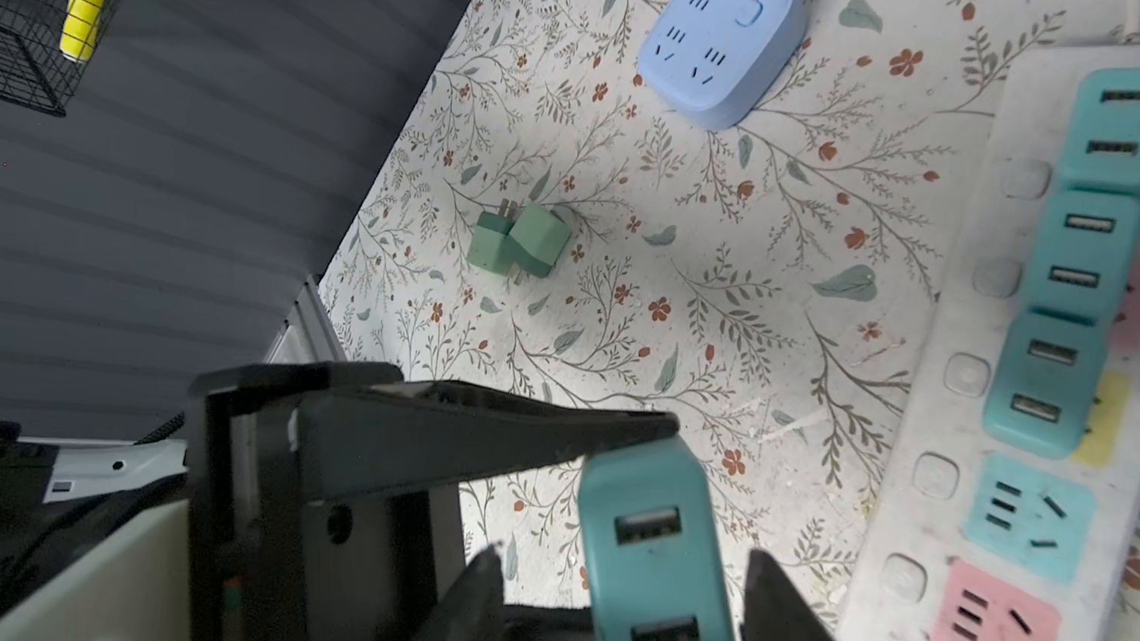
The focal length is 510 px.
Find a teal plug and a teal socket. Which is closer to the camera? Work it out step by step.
Teal plug: at (651, 550), depth ≈ 9.6 cm
Teal socket: at (1053, 357), depth ≈ 16.9 cm
Compare the depths: 9.6 < 16.9
Closer: teal plug
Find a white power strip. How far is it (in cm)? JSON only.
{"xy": [916, 559], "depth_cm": 21.2}
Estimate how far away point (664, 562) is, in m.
0.096
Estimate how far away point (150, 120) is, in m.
0.525
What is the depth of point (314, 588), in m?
0.102
